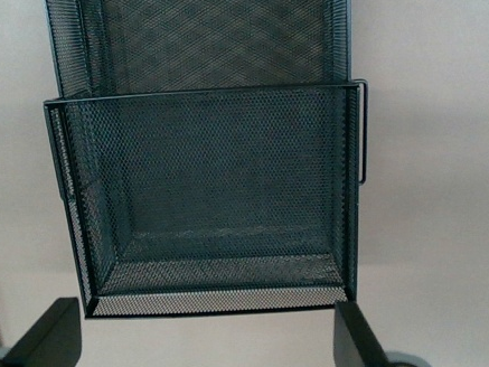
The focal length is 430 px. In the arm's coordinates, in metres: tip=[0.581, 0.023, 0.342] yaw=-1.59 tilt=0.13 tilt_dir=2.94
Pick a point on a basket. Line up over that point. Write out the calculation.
Basket: at (210, 199)
Going straight down, the gripper lands at: (234, 135)
Offset right in the image ≈ -0.028 m
Offset up in the image ≈ -0.079 m
Image right, in the arm's axes = (cos(yaw), sin(yaw)) = (cos(-1.59), sin(-1.59)) = (-0.019, -1.000)
Image up, in the arm's axes = (-sin(yaw), cos(yaw)) = (1.000, -0.019)
Move = offset right × image right + offset up × image up = -0.028 × (-0.019, -1.000) + (-0.079) × (1.000, -0.019) = (-0.078, 0.030) m
Target = tip + move = (0.581, 0.023) + (-0.078, 0.030) = (0.503, 0.053) m
Distance to move = √((-0.078)² + 0.030²) = 0.084 m
Lined up to begin with (within 0.02 m)? 0.084 ≥ 0.02, so no
